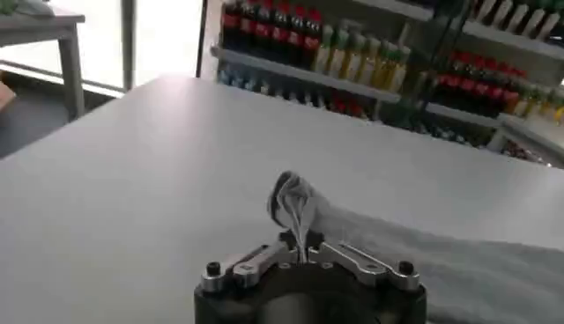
> Could you estimate how far the point at (28, 131) is from the camera?
A: 5 feet
B: 9 feet
C: 14 feet
D: 21 feet
A
> Tell me how far it is between the point at (376, 60) and the point at (264, 109).
A: 3 feet
B: 2 feet
A
> What is the Euclidean distance between the point at (510, 165) and the point at (468, 43)?
A: 6 feet
B: 4 feet
C: 9 feet
D: 3 feet
B
